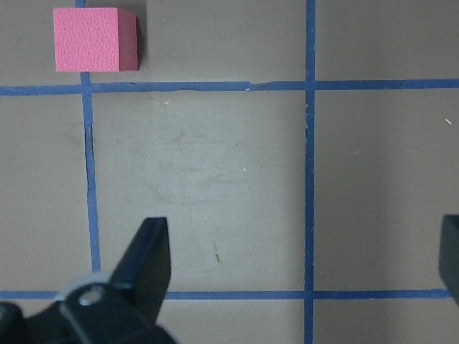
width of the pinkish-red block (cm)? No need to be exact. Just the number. 8
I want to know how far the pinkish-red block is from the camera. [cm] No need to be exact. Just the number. 42
